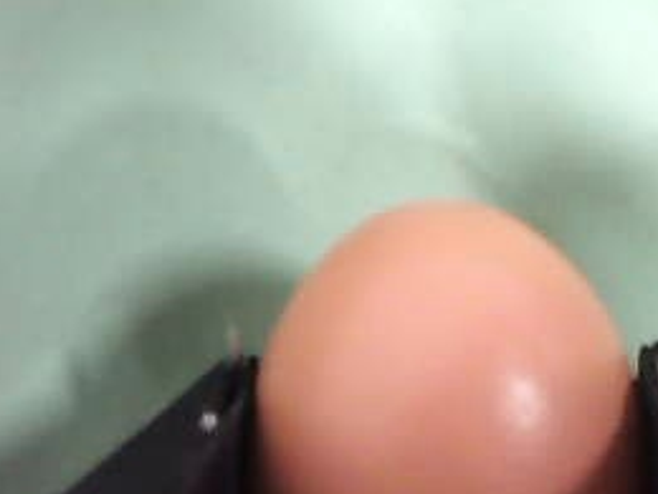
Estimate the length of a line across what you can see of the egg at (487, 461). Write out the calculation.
True span ≈ 3.7 cm
Endpoints: (254, 461), (639, 461)
Span in pixels = 639 - 254 = 385 px
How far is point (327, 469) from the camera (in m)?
0.10
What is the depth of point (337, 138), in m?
0.15
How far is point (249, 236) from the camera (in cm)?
14.7
